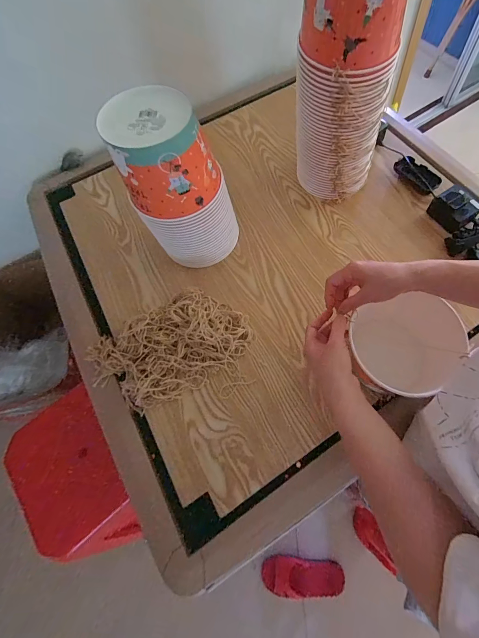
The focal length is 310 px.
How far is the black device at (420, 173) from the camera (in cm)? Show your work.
Endpoints: (397, 161), (436, 189)
Real size ≈ 11.2 cm
Size in pixels = √((436 − 397)² + (189 − 161)²) = 48 px
Depth = focal length × real size / size in pixels = 310 × 11.2 / 48 = 72.3 cm
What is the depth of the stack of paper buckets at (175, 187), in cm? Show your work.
Endpoints: (130, 89), (213, 264)
Real size ≈ 34.3 cm
Size in pixels = √((213 − 130)² + (264 − 89)²) = 194 px
Depth = focal length × real size / size in pixels = 310 × 34.3 / 194 = 54.8 cm
